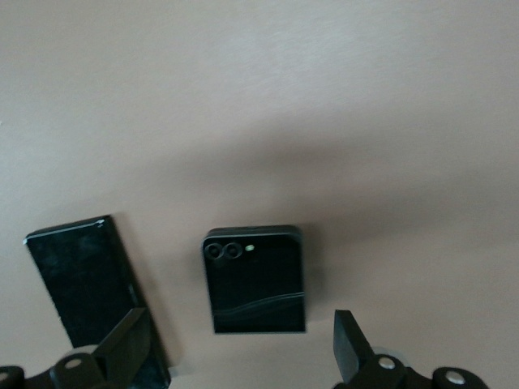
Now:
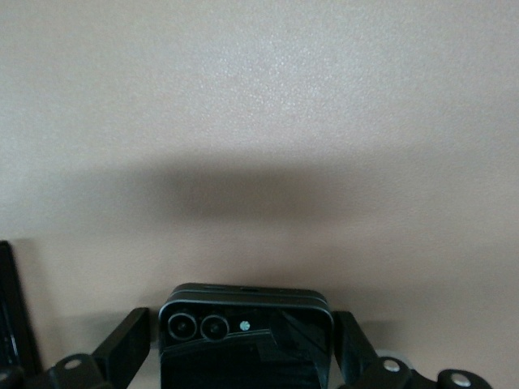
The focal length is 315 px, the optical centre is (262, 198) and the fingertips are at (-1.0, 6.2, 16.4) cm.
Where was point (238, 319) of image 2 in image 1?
[247, 244]
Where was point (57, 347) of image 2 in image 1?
[146, 273]
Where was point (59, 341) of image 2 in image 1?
[146, 270]
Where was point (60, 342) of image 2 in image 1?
[147, 270]
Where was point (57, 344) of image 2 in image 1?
[145, 272]
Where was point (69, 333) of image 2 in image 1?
[152, 264]
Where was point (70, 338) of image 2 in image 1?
[152, 267]
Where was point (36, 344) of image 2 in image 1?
[133, 272]
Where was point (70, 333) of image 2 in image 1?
[152, 264]
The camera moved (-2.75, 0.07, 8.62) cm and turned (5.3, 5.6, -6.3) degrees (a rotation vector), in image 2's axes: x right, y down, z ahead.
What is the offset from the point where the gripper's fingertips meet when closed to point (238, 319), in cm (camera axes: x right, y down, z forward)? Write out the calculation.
Same point in image 1: (247, 244)
Lens distortion: small
Corrected for the turn = (247, 244) rotated by (-5.3, -5.6, 6.3) degrees = (209, 271)
Disparity in y = 271 − 319 = -48 px
Pixels from centre = 271 − 198 = 73 px
Depth = (focal length × move down − pixels from centre × move ahead) / disparity = (315 × 0.07 − 73 × 8.62) / (-48) = (22.05 − 629.26) / (-48) = -607.21 / (-48) = 12.7 cm
Right of the camera = (x − centre x) × depth / focal length = (238 − 262) × 12.7 / 315 = -1.0 cm
Down from the camera = (y − centre y) × depth / focal length = (319 − 198) × 12.7 / 315 = 4.9 cm
From the fingertips = (right, down, depth) − fingertips = (-1.0, 4.9, 12.7) − (-1.0, 6.2, 16.4) = (0.0, -1.3, -3.7) cm
Between the fingers? maybe
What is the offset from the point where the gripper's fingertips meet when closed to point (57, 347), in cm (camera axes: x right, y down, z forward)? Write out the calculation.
Same point in image 1: (146, 273)
Lens distortion: small
Corrected for the turn = (146, 273) rotated by (-5.3, -5.6, 6.3) degrees = (96, 293)
Disparity in y = 293 − 347 = -54 px
Pixels from centre = 293 − 198 = 95 px
Depth = (focal length × move down − pixels from centre × move ahead) / disparity = (315 × 0.07 − 95 × 8.62) / (-54) = (22.05 − 818.9) / (-54) = -796.85 / (-54) = 14.8 cm
Right of the camera = (x − centre x) × depth / focal length = (57 − 262) × 14.8 / 315 = -9.6 cm
Down from the camera = (y − centre y) × depth / focal length = (347 − 198) × 14.8 / 315 = 7.0 cm
From the fingertips = (right, down, depth) − fingertips = (-9.6, 7.0, 14.8) − (-1.0, 6.2, 16.4) = (-8.6, 0.8, -1.6) cm
Between the fingers? no
